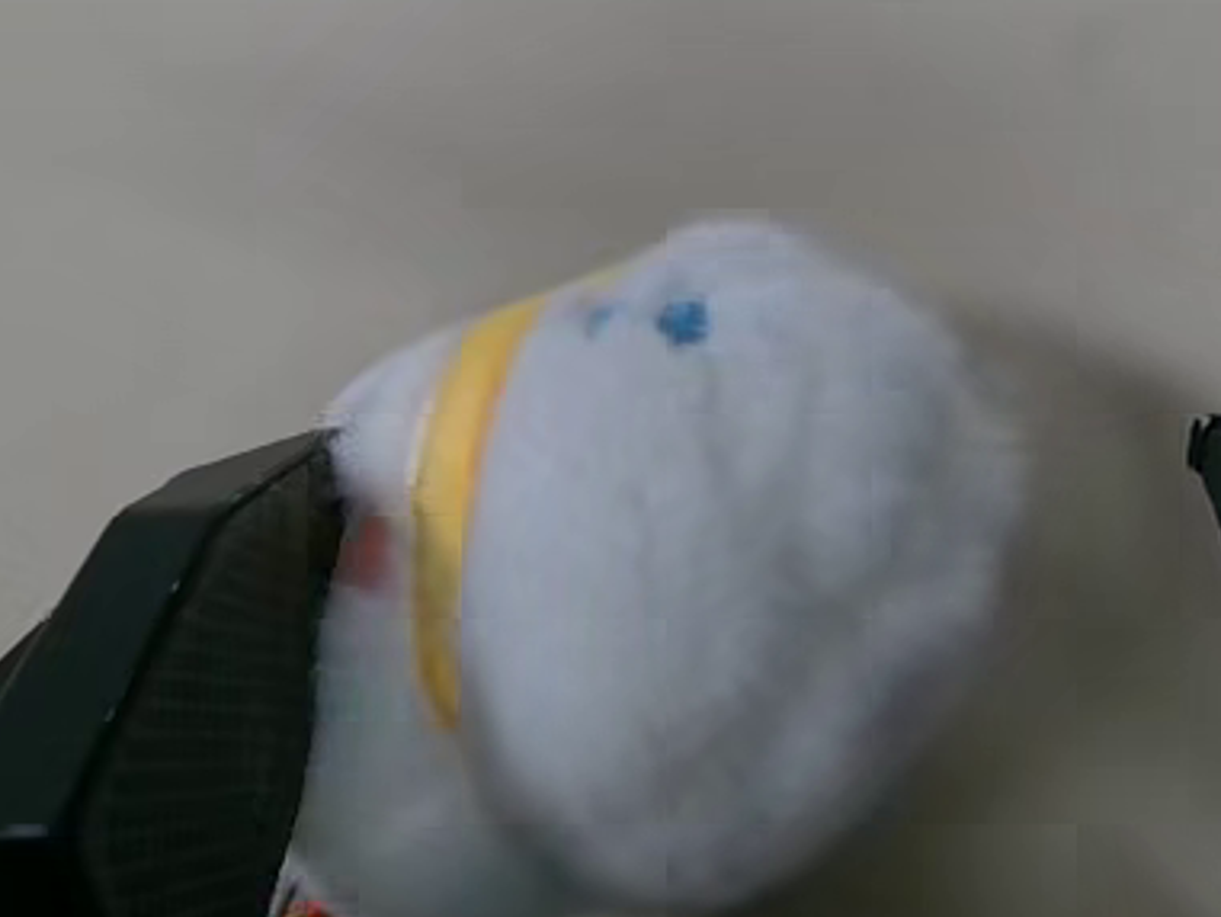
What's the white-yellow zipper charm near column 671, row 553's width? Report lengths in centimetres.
4.8 centimetres.
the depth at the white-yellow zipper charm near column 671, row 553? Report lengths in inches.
3.5 inches.
